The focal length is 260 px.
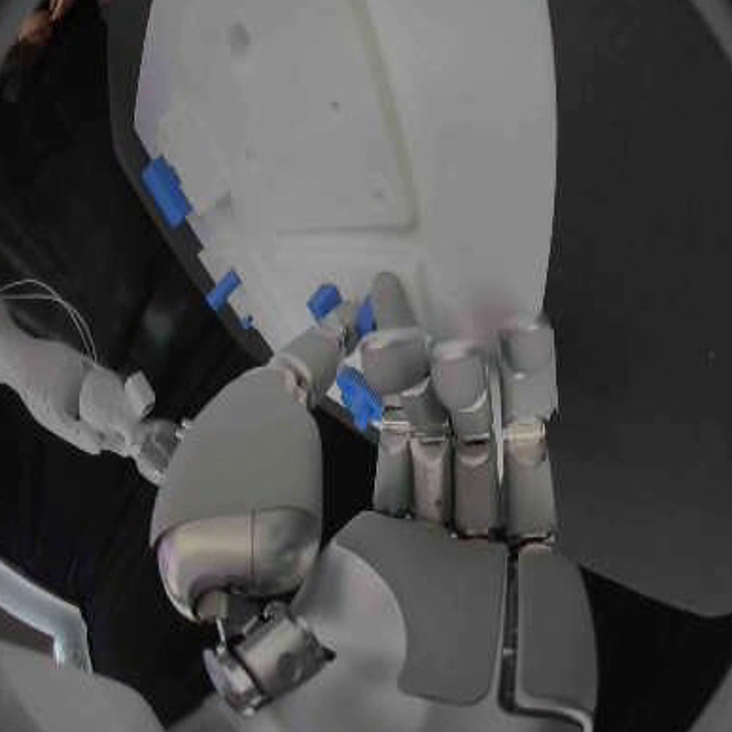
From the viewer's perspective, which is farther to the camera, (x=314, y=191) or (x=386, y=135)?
(x=314, y=191)

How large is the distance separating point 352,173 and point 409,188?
2.5 cm

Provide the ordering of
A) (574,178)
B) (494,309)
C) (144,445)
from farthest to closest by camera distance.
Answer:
(144,445), (494,309), (574,178)

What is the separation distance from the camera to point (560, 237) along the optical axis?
7.1 cm

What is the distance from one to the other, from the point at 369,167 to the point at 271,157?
6.4cm

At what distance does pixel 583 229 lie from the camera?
0.064 m

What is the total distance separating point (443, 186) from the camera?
86mm

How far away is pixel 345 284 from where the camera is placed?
0.522ft

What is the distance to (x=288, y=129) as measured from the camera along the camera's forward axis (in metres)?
0.099

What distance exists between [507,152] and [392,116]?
40 millimetres

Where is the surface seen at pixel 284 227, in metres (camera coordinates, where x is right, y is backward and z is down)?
(-0.052, -0.154, -0.071)

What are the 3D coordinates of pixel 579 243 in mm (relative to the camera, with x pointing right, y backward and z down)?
(73, -67, -34)

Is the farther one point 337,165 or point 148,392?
point 148,392

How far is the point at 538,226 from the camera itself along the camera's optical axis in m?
0.073

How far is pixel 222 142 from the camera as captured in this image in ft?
0.444

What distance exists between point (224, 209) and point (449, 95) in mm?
205

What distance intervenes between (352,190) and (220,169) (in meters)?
0.130

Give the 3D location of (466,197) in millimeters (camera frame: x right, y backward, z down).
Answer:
(37, -84, -50)

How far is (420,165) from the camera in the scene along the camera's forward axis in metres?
0.086

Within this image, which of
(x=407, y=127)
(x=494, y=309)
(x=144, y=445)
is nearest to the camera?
(x=407, y=127)

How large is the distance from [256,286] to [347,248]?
6.37 inches

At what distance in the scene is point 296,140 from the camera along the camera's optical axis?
0.335 feet
